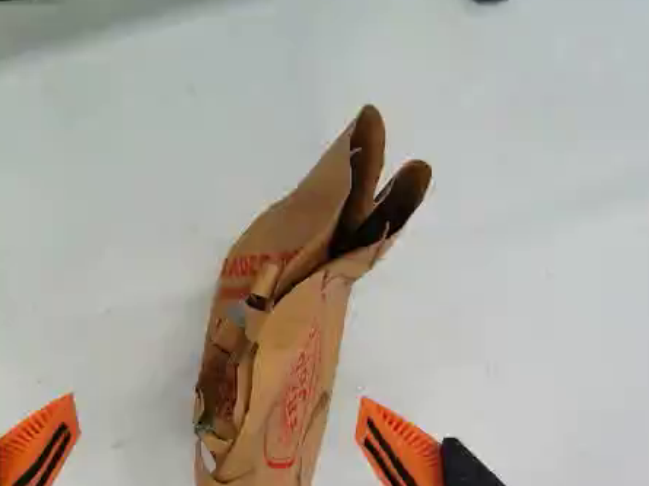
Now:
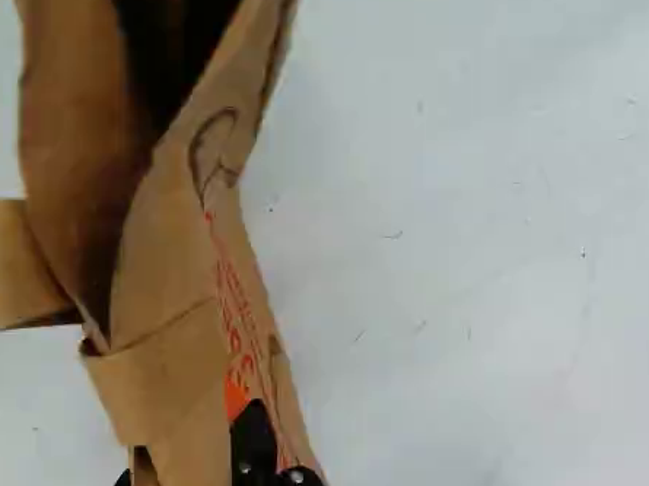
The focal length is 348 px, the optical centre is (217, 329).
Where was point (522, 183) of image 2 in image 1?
[458, 308]
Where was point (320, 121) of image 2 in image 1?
hidden
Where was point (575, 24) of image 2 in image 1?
[524, 210]
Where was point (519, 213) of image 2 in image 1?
[450, 328]
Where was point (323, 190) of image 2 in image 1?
hidden
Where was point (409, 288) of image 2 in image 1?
[361, 358]
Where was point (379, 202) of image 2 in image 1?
[357, 290]
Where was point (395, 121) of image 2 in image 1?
hidden
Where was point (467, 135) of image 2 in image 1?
[429, 263]
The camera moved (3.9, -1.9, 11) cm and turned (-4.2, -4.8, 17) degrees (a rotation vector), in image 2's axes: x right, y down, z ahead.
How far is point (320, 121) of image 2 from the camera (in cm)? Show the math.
In image 1: hidden, so can't triangulate
Estimated depth ≈ 38.7 cm
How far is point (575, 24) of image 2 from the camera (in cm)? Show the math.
In image 1: (524, 210)
Lens distortion: too large to triangulate
Estimated depth ≈ 35.6 cm
